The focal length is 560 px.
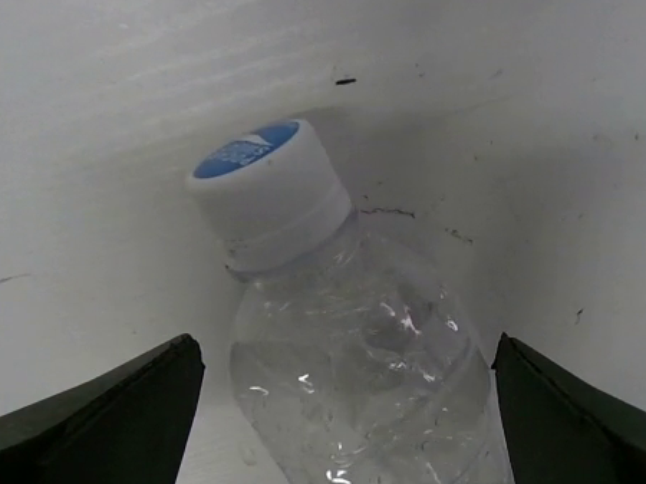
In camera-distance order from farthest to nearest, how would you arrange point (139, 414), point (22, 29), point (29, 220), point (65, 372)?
point (65, 372) → point (29, 220) → point (22, 29) → point (139, 414)

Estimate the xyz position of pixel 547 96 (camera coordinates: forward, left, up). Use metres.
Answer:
(0.142, -0.058, 0.037)

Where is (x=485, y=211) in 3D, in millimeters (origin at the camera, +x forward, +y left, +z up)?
(159, -47, 9)

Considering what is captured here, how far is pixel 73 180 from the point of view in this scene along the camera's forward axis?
154 mm

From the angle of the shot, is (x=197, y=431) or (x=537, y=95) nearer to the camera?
(x=537, y=95)

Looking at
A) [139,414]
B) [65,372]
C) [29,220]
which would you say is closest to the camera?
[139,414]

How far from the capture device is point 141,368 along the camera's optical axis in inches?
4.63

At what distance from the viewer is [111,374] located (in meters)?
0.116

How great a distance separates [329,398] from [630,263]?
103mm

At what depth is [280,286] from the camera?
15.1 centimetres

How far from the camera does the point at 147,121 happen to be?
14.6 centimetres

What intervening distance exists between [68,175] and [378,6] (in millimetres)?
90

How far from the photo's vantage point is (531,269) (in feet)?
0.556

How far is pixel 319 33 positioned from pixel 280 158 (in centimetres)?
3.0

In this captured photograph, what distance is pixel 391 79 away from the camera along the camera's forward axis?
14.1cm

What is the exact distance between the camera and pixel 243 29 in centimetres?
13.5

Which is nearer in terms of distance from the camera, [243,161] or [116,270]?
[243,161]

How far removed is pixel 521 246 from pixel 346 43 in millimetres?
78

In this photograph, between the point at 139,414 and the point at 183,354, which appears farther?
the point at 183,354

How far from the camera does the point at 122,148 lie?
15.0 cm

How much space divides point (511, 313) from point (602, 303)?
30mm

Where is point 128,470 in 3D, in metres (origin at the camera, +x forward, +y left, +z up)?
(0.108, 0.037, -0.044)

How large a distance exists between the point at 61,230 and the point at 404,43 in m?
0.104
